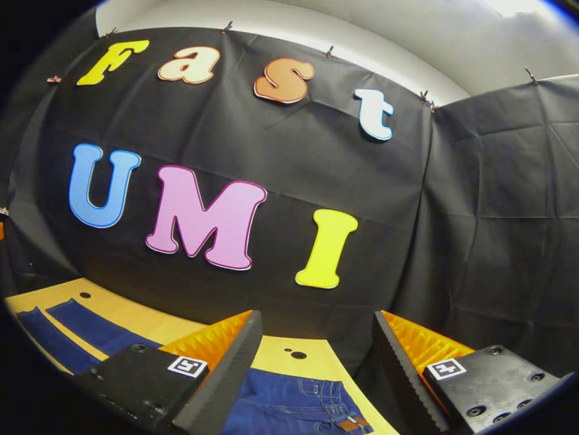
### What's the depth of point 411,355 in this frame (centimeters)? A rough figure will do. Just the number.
8

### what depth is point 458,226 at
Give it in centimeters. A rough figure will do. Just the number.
70

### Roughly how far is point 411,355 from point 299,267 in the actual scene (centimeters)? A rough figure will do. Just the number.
73

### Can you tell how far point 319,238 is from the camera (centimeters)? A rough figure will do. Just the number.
79

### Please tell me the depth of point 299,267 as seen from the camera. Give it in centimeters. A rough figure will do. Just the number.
79

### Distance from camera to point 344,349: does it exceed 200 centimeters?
No

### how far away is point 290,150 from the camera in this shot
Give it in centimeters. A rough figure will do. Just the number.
77

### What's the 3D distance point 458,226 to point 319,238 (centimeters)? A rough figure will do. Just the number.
56

